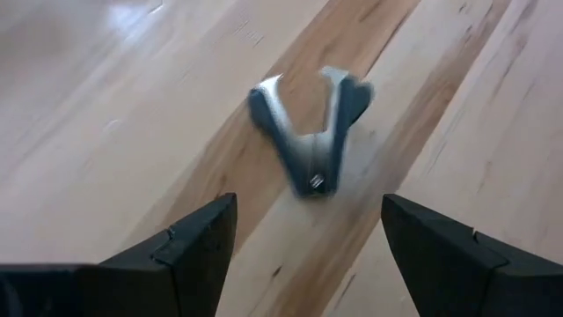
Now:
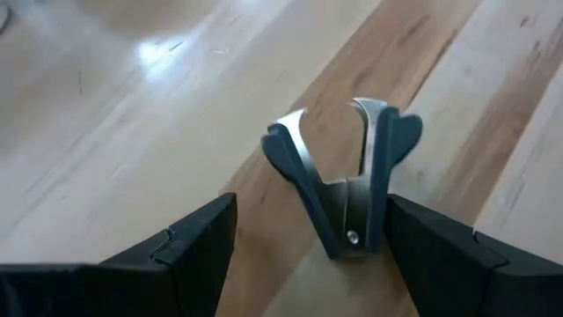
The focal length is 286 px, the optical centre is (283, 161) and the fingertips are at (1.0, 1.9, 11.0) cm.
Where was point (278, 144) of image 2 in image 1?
[259, 105]
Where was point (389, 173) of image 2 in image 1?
[347, 130]
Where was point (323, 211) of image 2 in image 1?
[293, 161]
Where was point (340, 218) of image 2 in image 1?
[307, 166]
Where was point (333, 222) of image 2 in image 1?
[302, 169]
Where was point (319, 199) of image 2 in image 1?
[291, 151]
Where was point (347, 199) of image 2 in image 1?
[313, 150]
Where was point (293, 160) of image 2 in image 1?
[272, 119]
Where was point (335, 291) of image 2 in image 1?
[302, 222]
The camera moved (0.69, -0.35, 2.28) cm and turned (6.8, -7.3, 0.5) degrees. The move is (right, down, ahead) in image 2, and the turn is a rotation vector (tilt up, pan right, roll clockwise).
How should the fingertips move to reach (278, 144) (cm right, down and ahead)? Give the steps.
In image 1: (259, 105)
Lens distortion: small
With the camera's turn undone = (259, 105) rotated by (-6.8, 7.3, -0.5) degrees = (295, 140)
Parallax in x = 295 − 278 = 17 px
Pixels from centre = 295 − 283 = 12 px
Depth = (focal length × move right − pixels from centre × move ahead) ÷ parallax = (286 × 0.69 − 12 × 2.28) ÷ 17 = (197.34 − 27.36) ÷ 17 = 169.98 ÷ 17 = 10.0 cm
Right of the camera = (x − centre x) × depth ÷ focal length = (278 − 283) × 10.0 ÷ 286 = -0.2 cm
Down from the camera = (y − centre y) × depth ÷ focal length = (144 − 161) × 10.0 ÷ 286 = -0.6 cm
From the fingertips = (right, down, depth) − fingertips = (-0.2, -0.6, 10.0) − (1.0, 1.9, 11.0) = (-1.2, -2.5, -1.0) cm
Would the fingertips close on that exact spot? no
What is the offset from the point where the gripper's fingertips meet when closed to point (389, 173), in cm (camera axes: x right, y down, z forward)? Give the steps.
In image 1: (347, 130)
Lens distortion: small
With the camera's turn undone = (347, 130) rotated by (-6.8, 7.3, -0.5) degrees = (386, 163)
Parallax in y = 163 − 173 = -10 px
Pixels from centre = 163 − 161 = 2 px
Depth = (focal length × move down − pixels from centre × move ahead) ÷ parallax = (286 × (-0.35) − 2 × 2.28) ÷ (-10) = (-100.1 − 4.56) ÷ (-10) = -104.66 ÷ (-10) = 10.5 cm
Right of the camera = (x − centre x) × depth ÷ focal length = (389 − 283) × 10.5 ÷ 286 = 3.9 cm
Down from the camera = (y − centre y) × depth ÷ focal length = (173 − 161) × 10.5 ÷ 286 = 0.4 cm
From the fingertips = (right, down, depth) − fingertips = (3.9, 0.4, 10.5) − (1.0, 1.9, 11.0) = (2.9, -1.5, -0.5) cm
Would the fingertips close on that exact spot? maybe
